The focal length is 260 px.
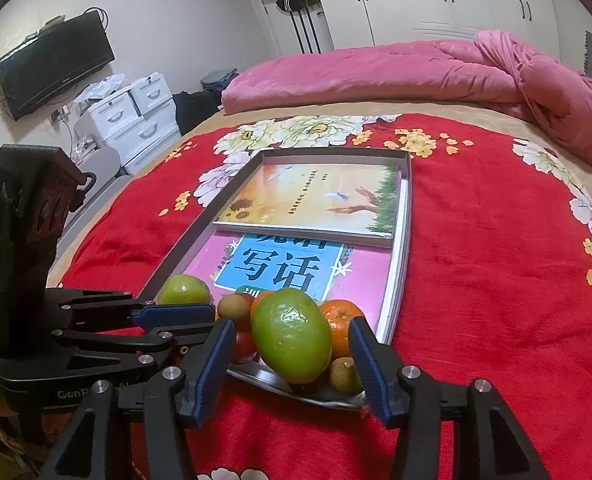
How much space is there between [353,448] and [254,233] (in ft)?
0.766

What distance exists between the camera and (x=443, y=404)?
5.8 cm

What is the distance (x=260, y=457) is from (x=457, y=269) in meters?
0.214

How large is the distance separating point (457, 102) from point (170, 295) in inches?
29.37

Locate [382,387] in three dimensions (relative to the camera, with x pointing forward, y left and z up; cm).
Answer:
(6.7, -2.7, -4.6)

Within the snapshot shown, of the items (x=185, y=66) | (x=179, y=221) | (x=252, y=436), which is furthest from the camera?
(x=185, y=66)

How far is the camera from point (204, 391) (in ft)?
0.225

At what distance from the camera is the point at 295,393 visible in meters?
0.131

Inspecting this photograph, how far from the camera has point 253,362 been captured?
173 millimetres

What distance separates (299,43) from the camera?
2.551 metres

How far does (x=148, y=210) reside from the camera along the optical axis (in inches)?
15.43

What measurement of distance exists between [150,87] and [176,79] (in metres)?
0.709

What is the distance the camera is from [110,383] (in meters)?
0.060

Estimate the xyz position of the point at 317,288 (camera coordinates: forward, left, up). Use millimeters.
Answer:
(216, -19, -42)

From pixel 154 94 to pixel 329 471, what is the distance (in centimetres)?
175.5

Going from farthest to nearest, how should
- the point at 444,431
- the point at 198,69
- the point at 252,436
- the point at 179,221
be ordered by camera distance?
the point at 198,69 > the point at 179,221 > the point at 252,436 > the point at 444,431

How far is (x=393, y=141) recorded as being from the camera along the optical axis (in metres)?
0.364

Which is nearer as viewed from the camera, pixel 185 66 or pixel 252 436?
pixel 252 436

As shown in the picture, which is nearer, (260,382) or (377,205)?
(260,382)

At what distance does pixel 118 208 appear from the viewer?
1.454 ft

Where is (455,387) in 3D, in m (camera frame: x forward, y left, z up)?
(0.064, -0.055, -0.049)

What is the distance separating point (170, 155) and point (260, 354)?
0.639 metres

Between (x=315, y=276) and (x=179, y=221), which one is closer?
(x=315, y=276)
